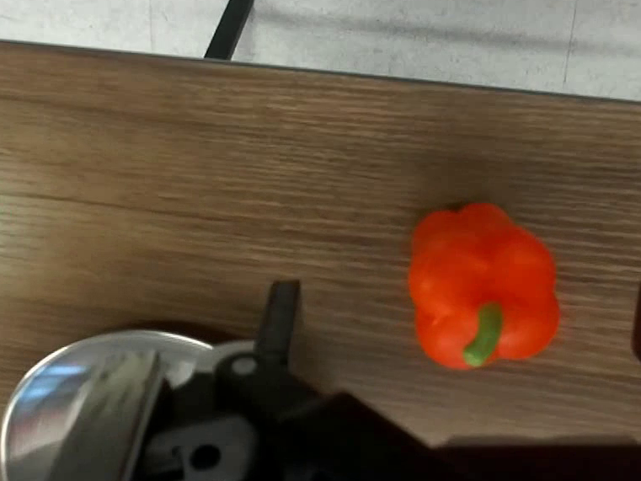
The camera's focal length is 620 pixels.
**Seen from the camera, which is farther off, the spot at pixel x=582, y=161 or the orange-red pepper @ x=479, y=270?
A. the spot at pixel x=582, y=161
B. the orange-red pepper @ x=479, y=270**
A.

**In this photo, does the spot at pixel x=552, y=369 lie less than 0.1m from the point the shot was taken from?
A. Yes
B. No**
B.

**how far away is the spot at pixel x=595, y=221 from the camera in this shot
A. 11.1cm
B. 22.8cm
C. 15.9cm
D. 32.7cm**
B.

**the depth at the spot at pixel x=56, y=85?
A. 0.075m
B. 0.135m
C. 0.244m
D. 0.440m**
C.

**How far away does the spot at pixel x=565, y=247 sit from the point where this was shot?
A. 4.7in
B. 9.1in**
B.

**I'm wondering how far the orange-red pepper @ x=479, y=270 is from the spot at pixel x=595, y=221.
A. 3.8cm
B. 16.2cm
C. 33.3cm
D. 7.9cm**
D.

